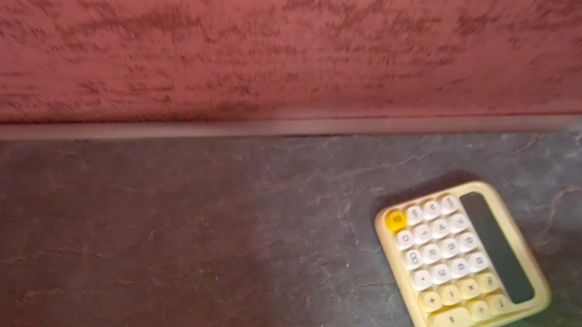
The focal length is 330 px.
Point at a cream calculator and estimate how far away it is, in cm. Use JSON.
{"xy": [470, 280], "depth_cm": 29.4}
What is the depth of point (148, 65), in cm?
32.2
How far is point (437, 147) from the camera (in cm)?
37.2
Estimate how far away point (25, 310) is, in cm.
31.3
